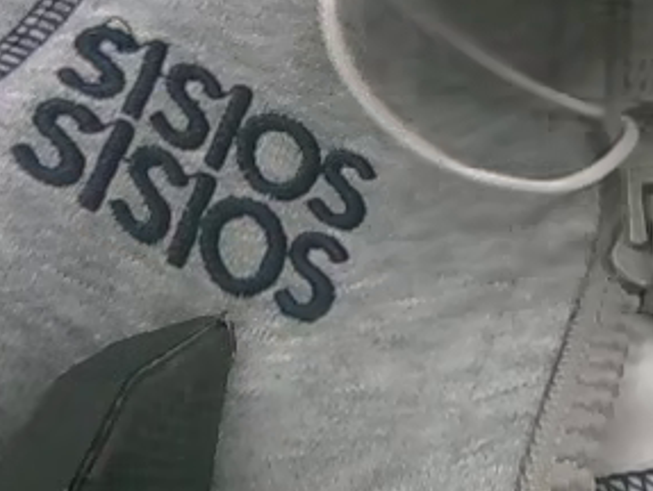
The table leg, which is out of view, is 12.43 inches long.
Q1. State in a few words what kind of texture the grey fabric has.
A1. Soft, flecked and heathered

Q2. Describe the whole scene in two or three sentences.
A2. A close-up shows a grey garment with dark embroidered lettering, a pale looped cord and a zip along the right side. A dark, pointed gripper finger reaches in from the bottom left, with its tip just below the lettering.

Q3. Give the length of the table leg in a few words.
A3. 12.43 inches

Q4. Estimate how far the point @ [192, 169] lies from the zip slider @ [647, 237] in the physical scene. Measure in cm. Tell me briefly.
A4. About 5.7 cm, straight-line.

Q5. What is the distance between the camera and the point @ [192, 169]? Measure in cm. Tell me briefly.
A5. Roughly 11.4 cm from the viewpoint.

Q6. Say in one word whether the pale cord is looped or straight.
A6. Looped

